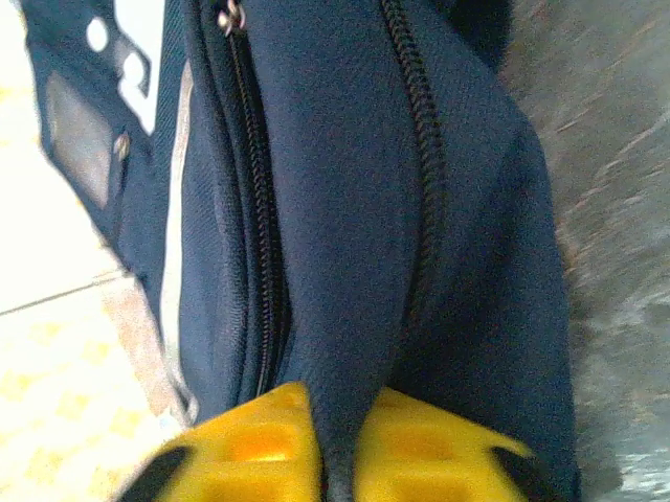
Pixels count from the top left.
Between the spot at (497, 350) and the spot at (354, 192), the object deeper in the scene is the spot at (497, 350).
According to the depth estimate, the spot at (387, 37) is 8.7 centimetres from the camera.
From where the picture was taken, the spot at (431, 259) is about 9.4 centimetres away.
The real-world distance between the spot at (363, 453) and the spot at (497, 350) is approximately 6.5 centimetres.
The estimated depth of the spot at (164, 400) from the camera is 59.8 centimetres.
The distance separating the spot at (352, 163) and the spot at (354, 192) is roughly 0.6 centimetres.
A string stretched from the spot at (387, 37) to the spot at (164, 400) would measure 63.7 centimetres.
